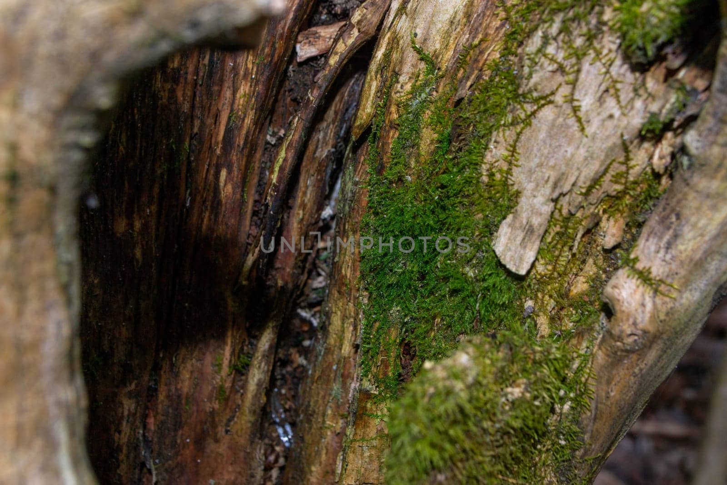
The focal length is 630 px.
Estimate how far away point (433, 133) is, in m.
0.274
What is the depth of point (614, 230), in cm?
25.4
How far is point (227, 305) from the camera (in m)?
0.323
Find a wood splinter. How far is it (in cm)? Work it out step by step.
Pixel: (316, 41)
Opposite edges: (296, 54), (345, 21)
Size in pixels = √((345 − 296)² + (54 − 21)²) = 59 px
Real size ≈ 3.0 cm
Distance = focal length × real size ÷ size in pixels = 630 × 3.0 ÷ 59 = 32.0 cm
